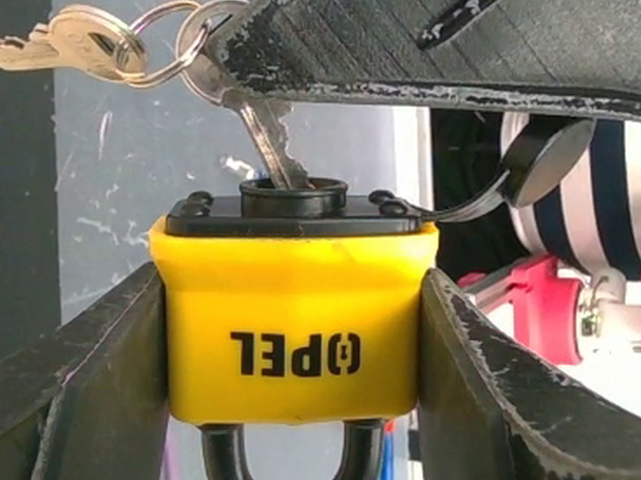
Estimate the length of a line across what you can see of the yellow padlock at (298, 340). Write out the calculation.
Real size: about 3.8 cm
Edges: (291, 190), (303, 422)
Size in the image = sqrt((303 - 291)^2 + (422 - 190)^2) = 232 px
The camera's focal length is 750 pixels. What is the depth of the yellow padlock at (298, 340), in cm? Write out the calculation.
Depth = focal length * real size / size in the image = 750 * 3.8 / 232 = 12.3 cm
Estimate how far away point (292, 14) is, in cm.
12.3
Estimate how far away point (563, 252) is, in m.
0.964
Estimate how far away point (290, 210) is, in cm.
13.0
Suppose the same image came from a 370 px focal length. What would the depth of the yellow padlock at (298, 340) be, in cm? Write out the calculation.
Depth = focal length * real size / size in the image = 370 * 3.8 / 232 = 6.1 cm
